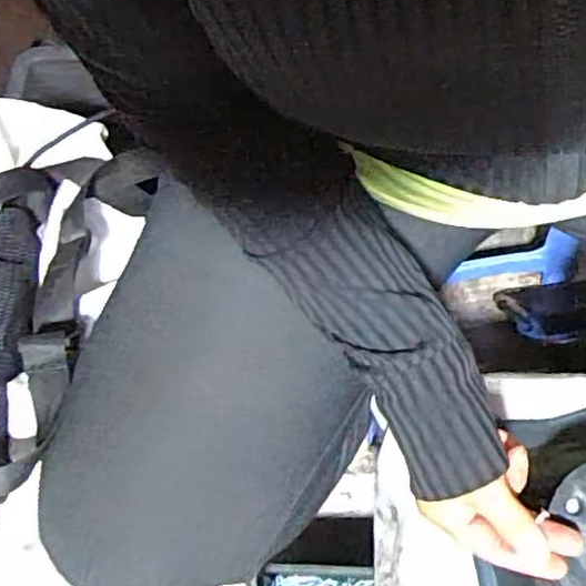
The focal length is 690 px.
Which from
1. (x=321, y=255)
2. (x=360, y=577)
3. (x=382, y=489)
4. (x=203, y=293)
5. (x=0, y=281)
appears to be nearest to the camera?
(x=321, y=255)

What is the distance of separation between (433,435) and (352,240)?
120 mm

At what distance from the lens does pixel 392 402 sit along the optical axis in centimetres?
40.0

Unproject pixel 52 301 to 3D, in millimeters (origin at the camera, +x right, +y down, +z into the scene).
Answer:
(-160, 4, 486)

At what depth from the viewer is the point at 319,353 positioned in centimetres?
42.2

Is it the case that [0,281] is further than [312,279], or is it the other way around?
[0,281]

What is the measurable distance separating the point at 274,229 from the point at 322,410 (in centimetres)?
12.1

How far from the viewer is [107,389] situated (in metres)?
0.431

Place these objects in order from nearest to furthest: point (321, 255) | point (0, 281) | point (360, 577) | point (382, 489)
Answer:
point (321, 255), point (0, 281), point (382, 489), point (360, 577)

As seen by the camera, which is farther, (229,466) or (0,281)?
(0,281)

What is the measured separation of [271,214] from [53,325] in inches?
7.10

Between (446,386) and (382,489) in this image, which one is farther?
(382,489)

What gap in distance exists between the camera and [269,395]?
41.7cm

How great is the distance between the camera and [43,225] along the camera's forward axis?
52.1 cm

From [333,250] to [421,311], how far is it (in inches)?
2.45

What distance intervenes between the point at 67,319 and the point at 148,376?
0.316 ft

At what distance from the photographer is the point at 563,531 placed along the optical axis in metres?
0.417

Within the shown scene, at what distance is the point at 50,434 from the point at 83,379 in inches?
1.40

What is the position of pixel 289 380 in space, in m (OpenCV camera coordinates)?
(-0.001, 0.051, 0.420)

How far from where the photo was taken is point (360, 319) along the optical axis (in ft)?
1.301

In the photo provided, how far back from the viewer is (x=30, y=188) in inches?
20.93

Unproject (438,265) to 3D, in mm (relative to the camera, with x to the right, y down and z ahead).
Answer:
(106, -20, 490)

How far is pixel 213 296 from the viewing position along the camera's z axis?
426 millimetres
